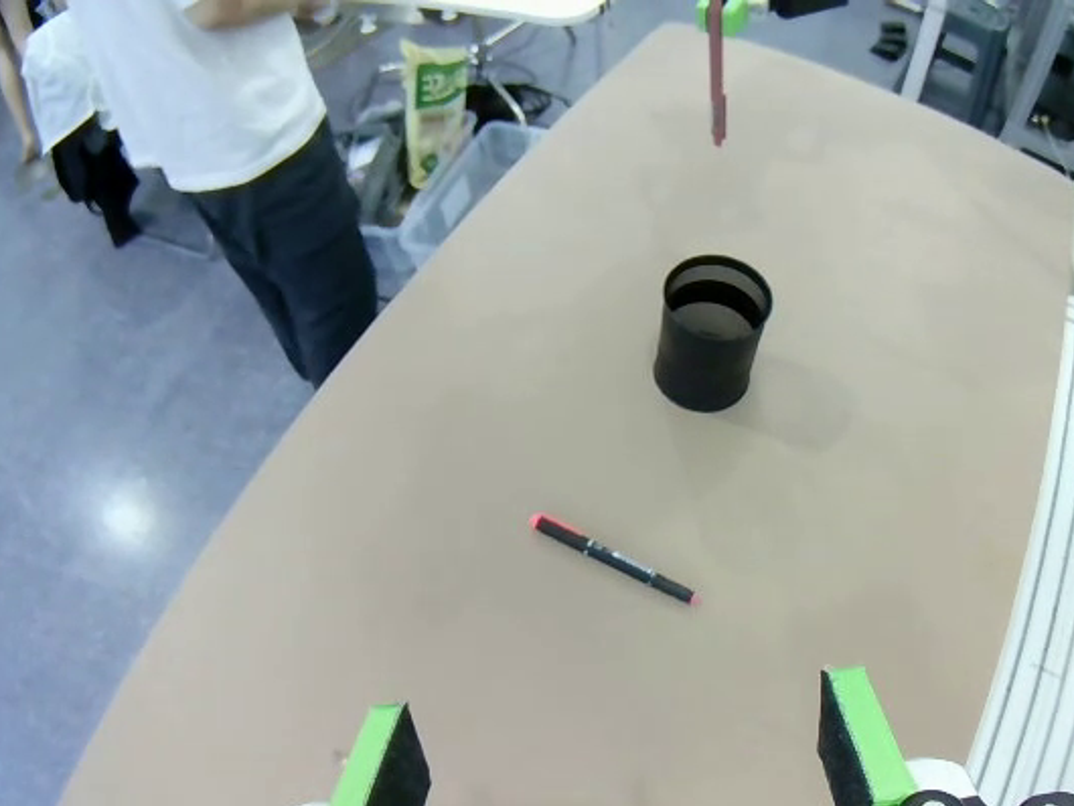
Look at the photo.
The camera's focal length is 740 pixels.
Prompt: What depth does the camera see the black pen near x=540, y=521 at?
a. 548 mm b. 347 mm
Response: a.

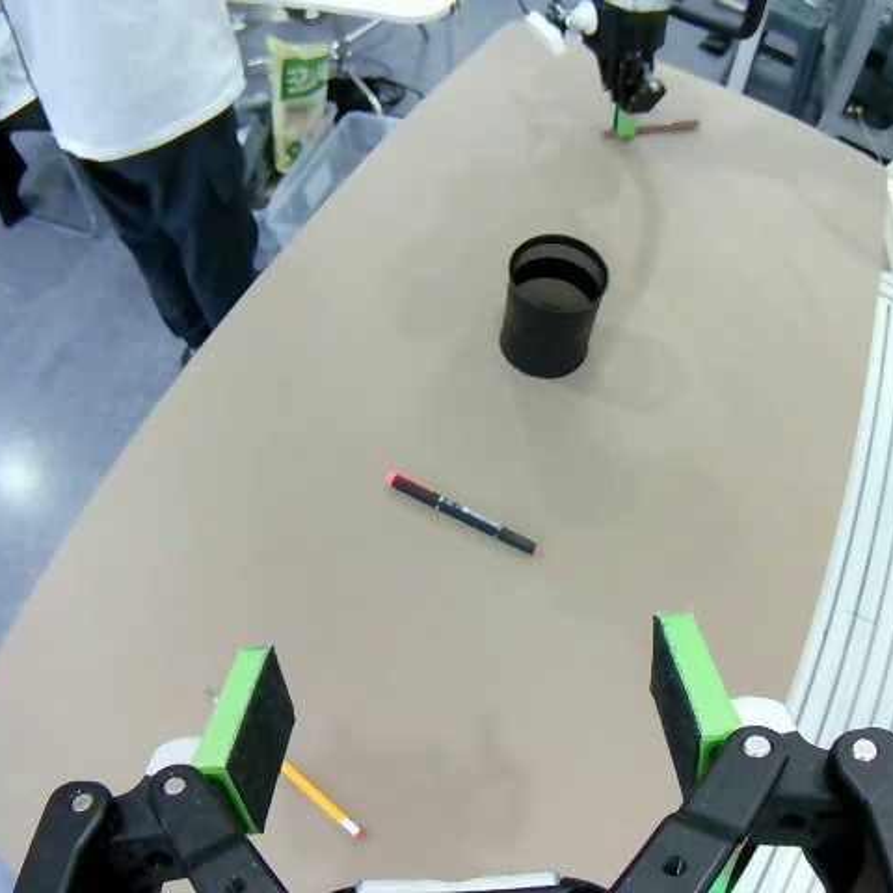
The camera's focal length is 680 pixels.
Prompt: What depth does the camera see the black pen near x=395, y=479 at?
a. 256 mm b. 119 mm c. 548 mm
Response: c.

